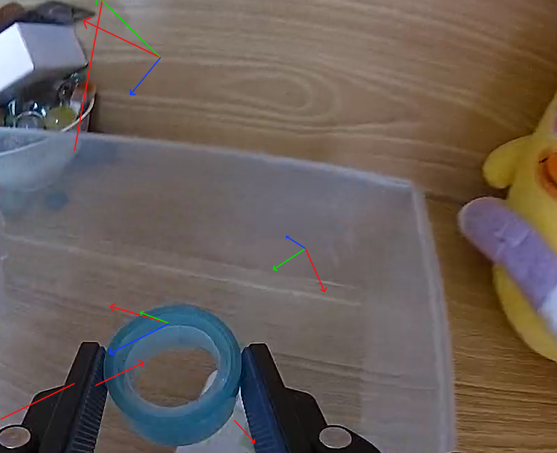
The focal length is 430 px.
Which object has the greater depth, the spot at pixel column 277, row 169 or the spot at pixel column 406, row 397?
spot at pixel column 277, row 169

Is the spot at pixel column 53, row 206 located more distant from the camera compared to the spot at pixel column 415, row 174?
nope

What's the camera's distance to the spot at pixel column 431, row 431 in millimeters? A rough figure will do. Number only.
116

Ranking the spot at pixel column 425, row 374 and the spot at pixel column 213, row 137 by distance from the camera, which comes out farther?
spot at pixel column 213, row 137

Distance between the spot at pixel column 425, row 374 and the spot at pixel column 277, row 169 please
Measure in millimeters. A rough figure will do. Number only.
109

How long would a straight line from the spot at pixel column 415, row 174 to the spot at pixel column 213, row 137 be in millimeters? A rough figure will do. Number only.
155

